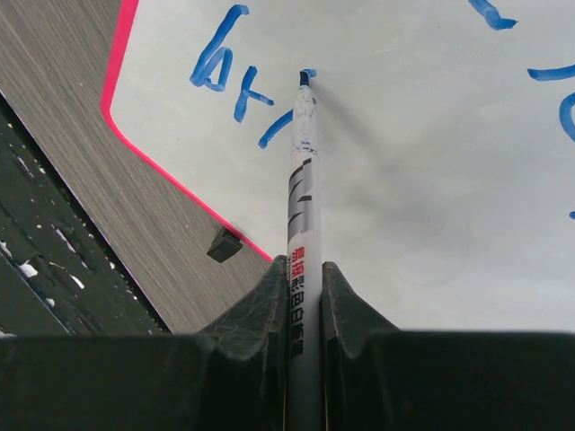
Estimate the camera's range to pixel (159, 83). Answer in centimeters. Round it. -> Roughly 19 centimeters.
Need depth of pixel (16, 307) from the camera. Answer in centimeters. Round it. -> I'd say 30 centimeters.
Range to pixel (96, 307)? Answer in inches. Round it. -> Approximately 12 inches.
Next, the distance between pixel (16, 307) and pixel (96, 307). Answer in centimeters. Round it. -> I get 6 centimeters.
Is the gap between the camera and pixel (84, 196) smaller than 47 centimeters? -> Yep
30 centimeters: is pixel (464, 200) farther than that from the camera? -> Nope
